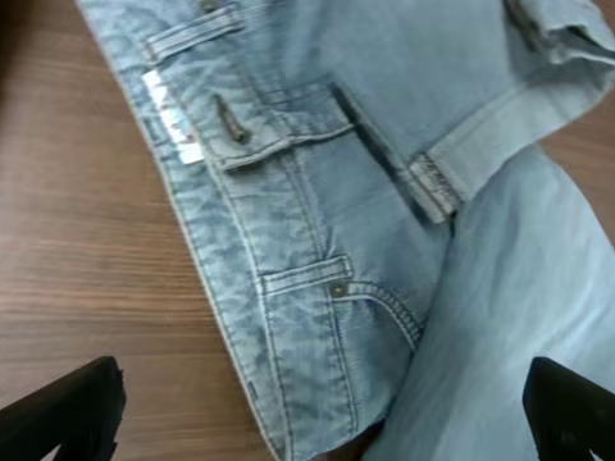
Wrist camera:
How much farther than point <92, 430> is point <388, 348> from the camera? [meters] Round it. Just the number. 0.16
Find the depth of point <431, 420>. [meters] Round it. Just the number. 0.23
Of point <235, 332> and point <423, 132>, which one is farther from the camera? point <423, 132>
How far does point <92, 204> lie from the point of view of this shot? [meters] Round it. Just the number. 0.21
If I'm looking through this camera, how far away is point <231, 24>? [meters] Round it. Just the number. 0.23
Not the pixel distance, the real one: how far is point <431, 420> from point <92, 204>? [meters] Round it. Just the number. 0.22
